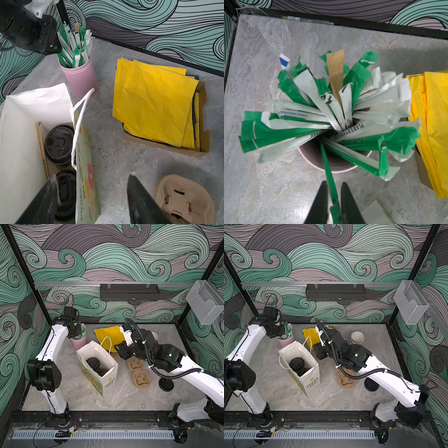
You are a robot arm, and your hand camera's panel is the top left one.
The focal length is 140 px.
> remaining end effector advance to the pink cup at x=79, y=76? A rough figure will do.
The forward offset of the pink cup at x=79, y=76 from the gripper's fingertips along the tool axis is 37 cm.
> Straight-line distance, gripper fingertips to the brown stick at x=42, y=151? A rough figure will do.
Right now, the brown stick at x=42, y=151 is 28 cm from the gripper tips.
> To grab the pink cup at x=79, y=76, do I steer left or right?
Measured against the claw, the pink cup at x=79, y=76 lies left.
